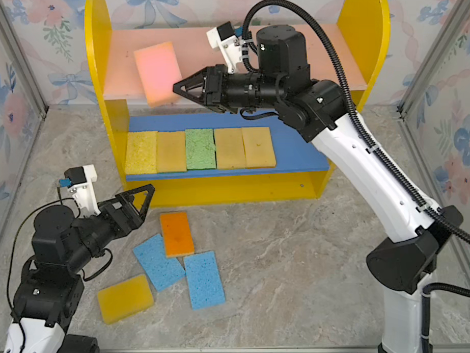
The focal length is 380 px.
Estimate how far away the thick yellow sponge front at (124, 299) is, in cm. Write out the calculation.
Actual size ≈ 11.9 cm
Edges: (98, 308), (151, 290)
Apparent size = √((151 - 98)² + (308 - 290)²) = 56 px
Distance from the camera = focal length · actual size / apparent size = 380 · 11.9 / 56 = 80.8 cm
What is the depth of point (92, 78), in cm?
65.3
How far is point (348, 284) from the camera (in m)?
0.879
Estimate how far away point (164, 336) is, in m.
0.810
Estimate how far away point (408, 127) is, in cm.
124.3
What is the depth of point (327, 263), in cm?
91.1
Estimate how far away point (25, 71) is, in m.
1.125
